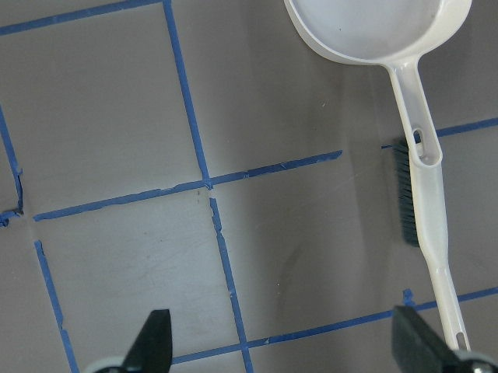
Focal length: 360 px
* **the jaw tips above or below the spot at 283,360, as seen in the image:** Above.
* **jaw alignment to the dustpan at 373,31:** Right: 14 cm, then up: 22 cm.
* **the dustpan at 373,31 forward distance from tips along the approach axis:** 33 cm.
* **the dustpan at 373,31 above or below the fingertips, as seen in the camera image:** Above.
